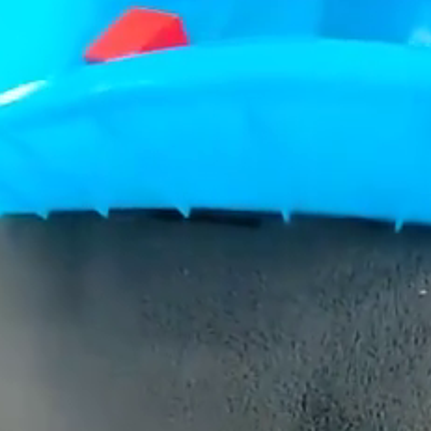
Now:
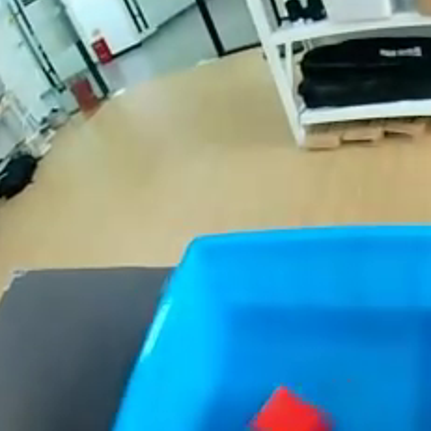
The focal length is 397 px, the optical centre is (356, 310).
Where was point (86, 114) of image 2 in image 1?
out of view
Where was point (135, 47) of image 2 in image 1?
out of view
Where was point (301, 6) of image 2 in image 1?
out of view
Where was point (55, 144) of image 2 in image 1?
out of view
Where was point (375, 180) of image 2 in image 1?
hidden
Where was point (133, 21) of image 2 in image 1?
out of view
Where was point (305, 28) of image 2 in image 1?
out of view
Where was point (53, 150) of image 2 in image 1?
out of view
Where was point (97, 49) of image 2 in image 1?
out of view
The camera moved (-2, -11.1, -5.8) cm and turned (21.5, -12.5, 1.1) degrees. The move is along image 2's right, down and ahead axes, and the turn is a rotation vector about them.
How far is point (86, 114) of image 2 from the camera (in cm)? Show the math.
In image 1: out of view, so can't triangulate
Depth ≈ 292.6 cm
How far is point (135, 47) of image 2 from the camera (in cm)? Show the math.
In image 1: out of view, so can't triangulate
Depth ≈ 264.0 cm
